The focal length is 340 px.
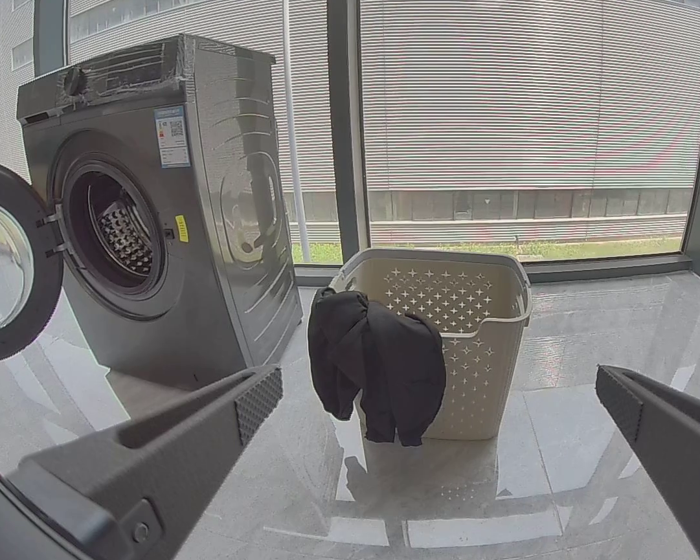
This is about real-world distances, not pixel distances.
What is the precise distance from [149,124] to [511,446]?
0.968 m

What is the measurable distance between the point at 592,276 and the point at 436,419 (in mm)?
958

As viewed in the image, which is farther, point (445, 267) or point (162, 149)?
point (445, 267)

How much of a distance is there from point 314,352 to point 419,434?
0.243m

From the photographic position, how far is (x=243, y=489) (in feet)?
2.227

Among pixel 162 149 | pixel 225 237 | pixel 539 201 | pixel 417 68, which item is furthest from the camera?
pixel 539 201

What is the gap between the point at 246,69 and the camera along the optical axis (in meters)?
0.688

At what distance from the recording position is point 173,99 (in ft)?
1.724

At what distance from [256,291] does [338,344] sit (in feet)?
1.167

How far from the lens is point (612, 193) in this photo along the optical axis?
3.356 ft

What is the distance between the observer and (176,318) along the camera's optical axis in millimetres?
782

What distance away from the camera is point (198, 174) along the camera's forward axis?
595 mm

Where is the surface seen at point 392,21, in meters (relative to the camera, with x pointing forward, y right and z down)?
(0.879, 0.101, -0.828)

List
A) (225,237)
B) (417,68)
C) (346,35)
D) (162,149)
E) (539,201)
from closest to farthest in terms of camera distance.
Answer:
(162,149) < (225,237) < (346,35) < (417,68) < (539,201)

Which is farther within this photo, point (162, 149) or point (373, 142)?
point (373, 142)

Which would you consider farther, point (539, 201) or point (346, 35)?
point (539, 201)

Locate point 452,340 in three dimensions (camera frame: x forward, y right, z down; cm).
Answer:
(55.8, 16.8, 10.7)

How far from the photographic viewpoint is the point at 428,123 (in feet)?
3.390

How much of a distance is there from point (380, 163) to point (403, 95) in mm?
255

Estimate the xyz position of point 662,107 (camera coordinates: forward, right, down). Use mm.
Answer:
(795, 1157, -602)

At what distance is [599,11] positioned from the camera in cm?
68.8

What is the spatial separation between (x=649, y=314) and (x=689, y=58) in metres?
1.023

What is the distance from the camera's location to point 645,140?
88.0 cm
